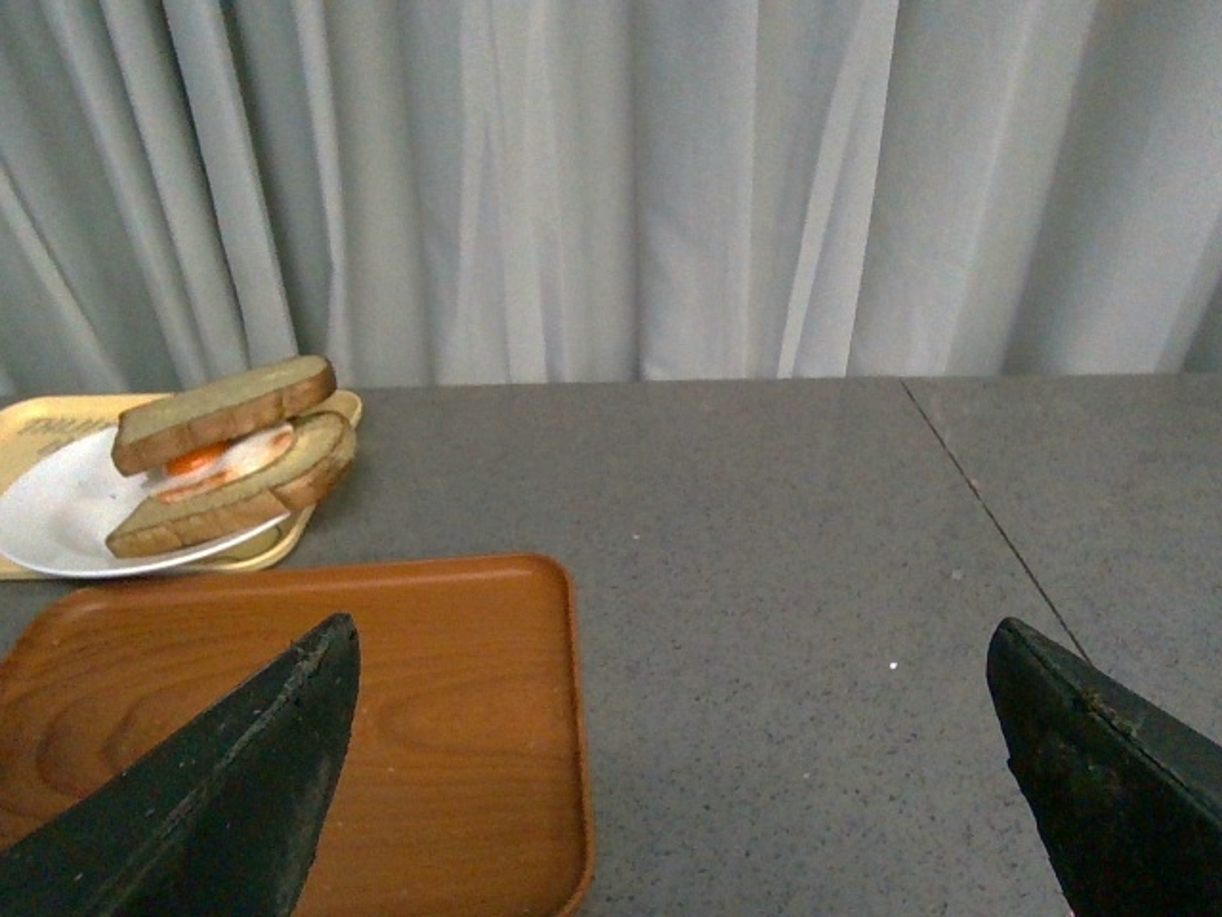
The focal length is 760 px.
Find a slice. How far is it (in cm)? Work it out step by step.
Pixel: (308, 472)
Edges: (124, 557), (353, 436)
Span in pixels = √((353 − 124)² + (557 − 436)²) = 259 px
Physical span ≈ 15.5 cm
Distance = focal length × physical span / span in pixels = 760 × 15.5 / 259 = 45.5 cm
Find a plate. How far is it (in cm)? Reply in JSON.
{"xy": [62, 511], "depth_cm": 52.6}
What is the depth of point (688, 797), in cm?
34.5
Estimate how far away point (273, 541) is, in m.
0.490
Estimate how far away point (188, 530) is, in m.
0.452
